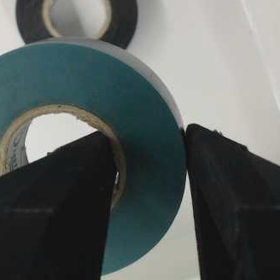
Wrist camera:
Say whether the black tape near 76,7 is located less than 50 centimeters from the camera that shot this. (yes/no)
yes
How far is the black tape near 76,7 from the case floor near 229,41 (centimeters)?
about 9.3 centimeters
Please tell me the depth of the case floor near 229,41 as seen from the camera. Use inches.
about 13.0 inches
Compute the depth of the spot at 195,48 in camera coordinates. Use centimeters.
about 33.0 centimeters
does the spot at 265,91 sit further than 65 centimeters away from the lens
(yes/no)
no
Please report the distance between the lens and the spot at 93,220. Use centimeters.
about 12.8 centimeters
